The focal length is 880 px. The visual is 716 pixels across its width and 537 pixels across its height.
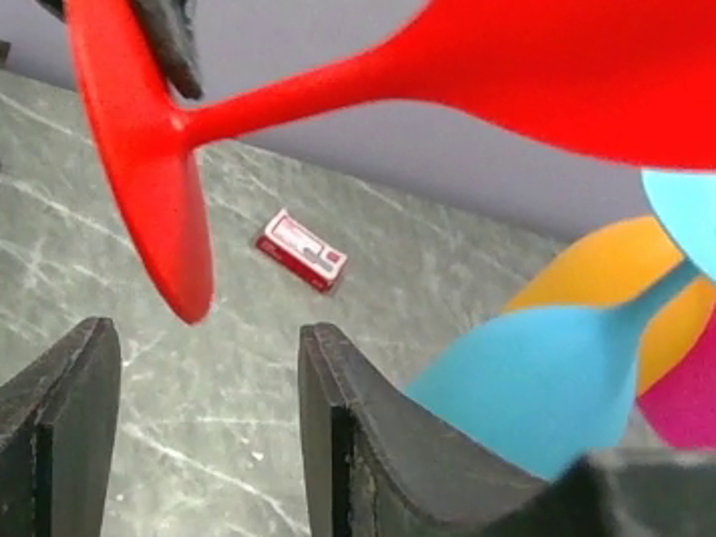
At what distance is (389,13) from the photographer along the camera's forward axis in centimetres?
72.2

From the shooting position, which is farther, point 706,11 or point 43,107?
point 43,107

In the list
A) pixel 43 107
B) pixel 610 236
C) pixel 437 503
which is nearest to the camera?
pixel 437 503

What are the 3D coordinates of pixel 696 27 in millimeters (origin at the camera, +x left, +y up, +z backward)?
(-54, 39, -147)

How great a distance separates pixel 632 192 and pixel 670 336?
1.726 feet

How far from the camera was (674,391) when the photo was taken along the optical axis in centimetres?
48.4

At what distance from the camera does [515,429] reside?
0.35 metres

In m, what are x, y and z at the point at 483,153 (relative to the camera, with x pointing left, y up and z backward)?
(-0.119, 0.112, -0.865)

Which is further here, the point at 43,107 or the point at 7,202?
the point at 43,107

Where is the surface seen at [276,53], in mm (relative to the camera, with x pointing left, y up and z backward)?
(70, 183, -733)

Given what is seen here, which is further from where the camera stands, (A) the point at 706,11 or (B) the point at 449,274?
(B) the point at 449,274

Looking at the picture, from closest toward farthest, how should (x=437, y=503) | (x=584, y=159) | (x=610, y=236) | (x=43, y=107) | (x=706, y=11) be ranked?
1. (x=437, y=503)
2. (x=706, y=11)
3. (x=610, y=236)
4. (x=43, y=107)
5. (x=584, y=159)

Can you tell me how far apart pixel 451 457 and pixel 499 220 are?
2.850ft

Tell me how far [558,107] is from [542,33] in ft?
0.05

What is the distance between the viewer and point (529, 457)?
1.143 ft

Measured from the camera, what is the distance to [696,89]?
0.502ft

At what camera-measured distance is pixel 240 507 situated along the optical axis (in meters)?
0.54

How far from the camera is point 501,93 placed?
0.536 feet

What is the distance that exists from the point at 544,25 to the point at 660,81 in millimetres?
21

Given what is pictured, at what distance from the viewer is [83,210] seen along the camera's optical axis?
623 millimetres

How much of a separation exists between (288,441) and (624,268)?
0.26m

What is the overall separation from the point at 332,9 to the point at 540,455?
0.47 m

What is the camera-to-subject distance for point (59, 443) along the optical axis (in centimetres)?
9.7
